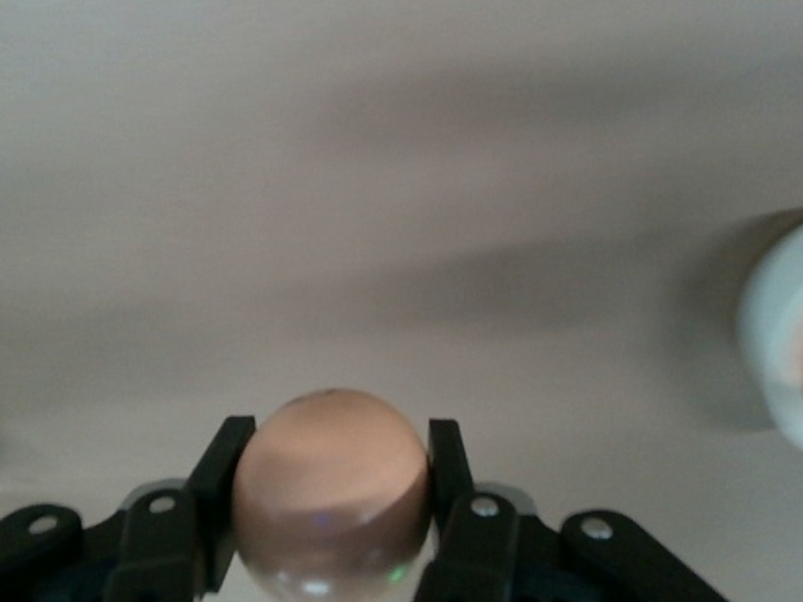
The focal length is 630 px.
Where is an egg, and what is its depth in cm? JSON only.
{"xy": [333, 473], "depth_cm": 12.2}
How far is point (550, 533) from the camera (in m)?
0.12
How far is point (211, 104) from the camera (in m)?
0.26
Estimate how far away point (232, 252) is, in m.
0.28
